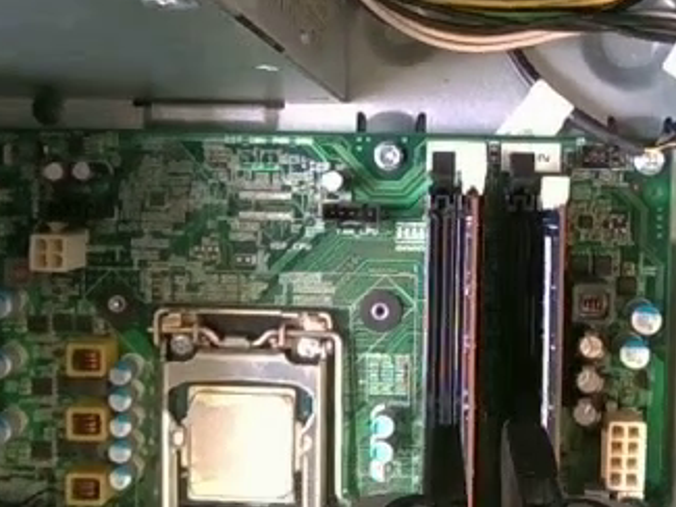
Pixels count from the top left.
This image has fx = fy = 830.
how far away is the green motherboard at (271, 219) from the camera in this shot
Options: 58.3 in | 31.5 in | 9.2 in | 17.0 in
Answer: 9.2 in
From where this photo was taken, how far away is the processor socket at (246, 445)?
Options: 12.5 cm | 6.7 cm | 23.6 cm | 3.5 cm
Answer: 23.6 cm
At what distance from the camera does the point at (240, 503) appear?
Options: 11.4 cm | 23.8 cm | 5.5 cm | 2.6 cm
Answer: 23.8 cm
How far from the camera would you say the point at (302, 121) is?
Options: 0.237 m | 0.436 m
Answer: 0.237 m
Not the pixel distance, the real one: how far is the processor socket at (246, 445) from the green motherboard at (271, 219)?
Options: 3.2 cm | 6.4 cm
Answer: 6.4 cm
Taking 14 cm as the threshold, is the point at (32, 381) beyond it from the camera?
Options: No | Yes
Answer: Yes
